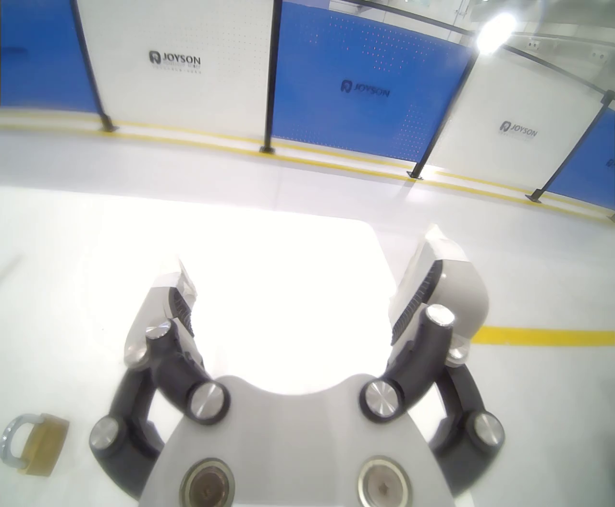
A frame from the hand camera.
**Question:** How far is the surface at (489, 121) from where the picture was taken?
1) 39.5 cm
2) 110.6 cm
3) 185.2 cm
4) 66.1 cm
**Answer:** 3)

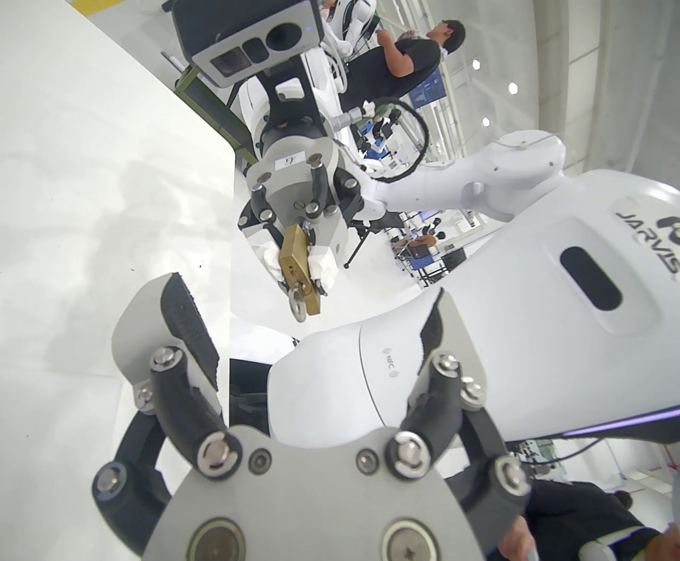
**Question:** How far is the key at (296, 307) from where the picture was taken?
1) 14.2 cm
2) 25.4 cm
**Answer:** 1)

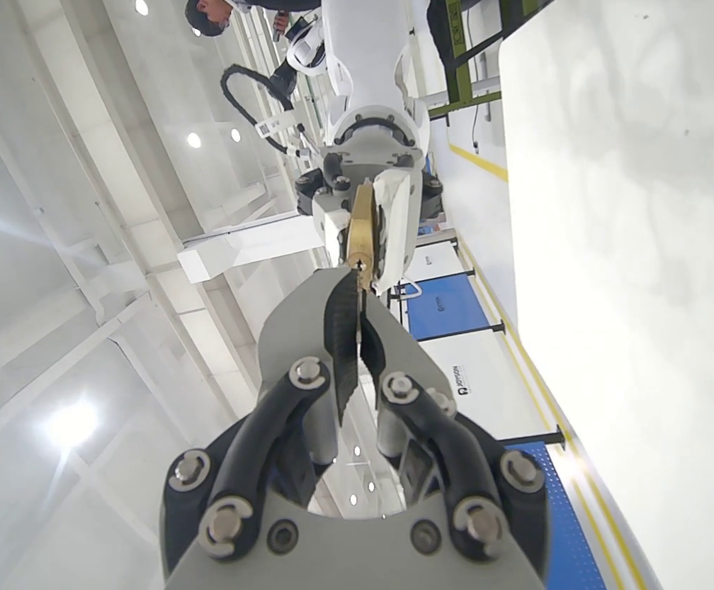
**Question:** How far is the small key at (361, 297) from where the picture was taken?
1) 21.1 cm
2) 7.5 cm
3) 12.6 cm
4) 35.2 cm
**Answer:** 3)

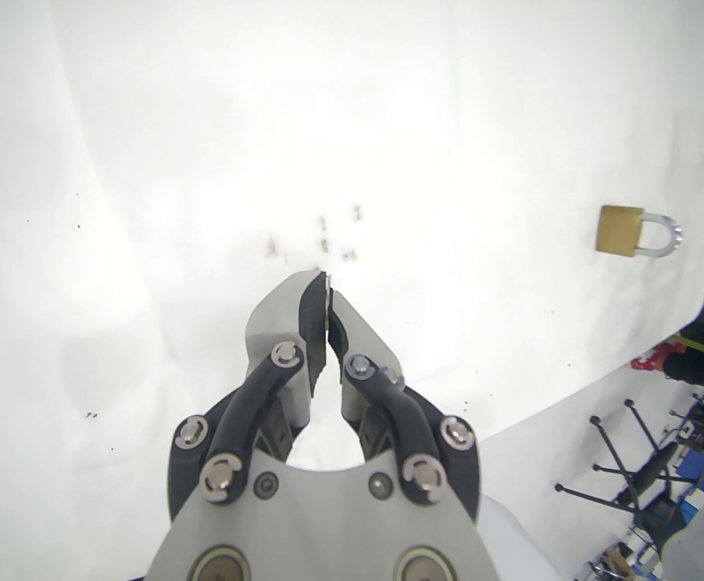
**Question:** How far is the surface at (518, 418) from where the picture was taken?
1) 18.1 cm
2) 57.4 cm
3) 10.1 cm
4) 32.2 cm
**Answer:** 4)

